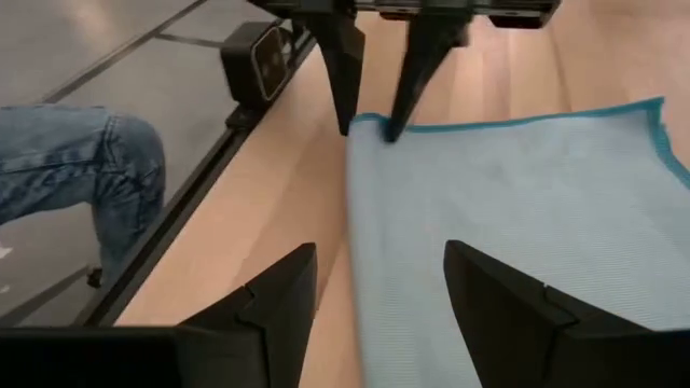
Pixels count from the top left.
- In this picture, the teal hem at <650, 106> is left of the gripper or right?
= right
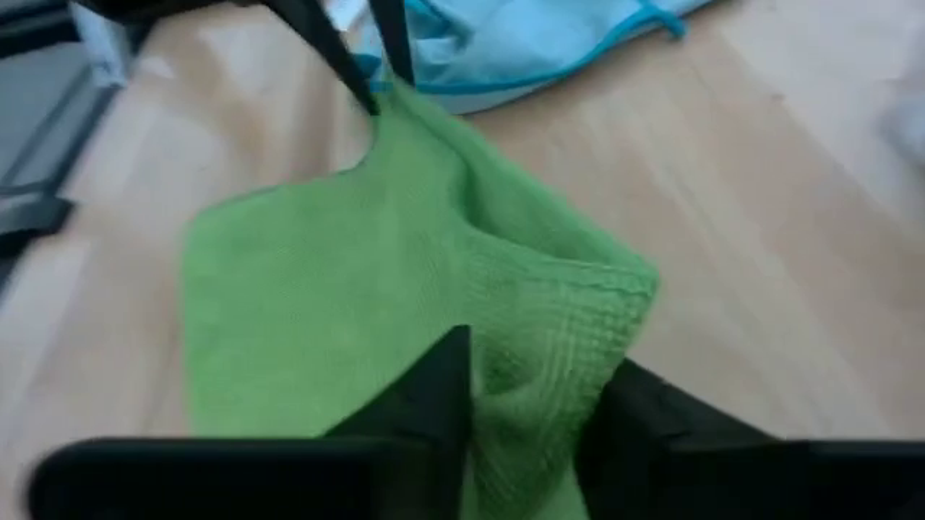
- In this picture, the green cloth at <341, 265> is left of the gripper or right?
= left
